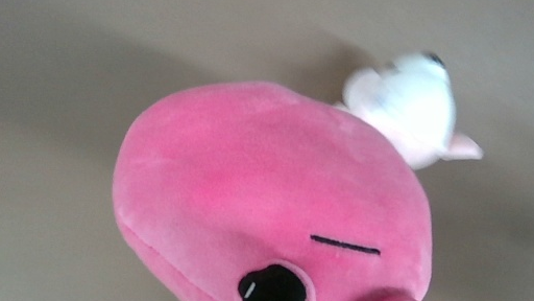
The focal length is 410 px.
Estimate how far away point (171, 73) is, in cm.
48.3
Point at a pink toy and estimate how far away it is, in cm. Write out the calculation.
Position in the image: (275, 212)
Edges: (169, 288), (430, 230)
Apparent size = sqrt((430 - 169)**2 + (288 - 230)**2) = 267 px
Physical size ~ 13.0 cm
Depth = focal length * physical size / apparent size = 410 * 13.0 / 267 = 20.0 cm
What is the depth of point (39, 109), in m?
0.483
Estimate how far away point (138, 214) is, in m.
0.193
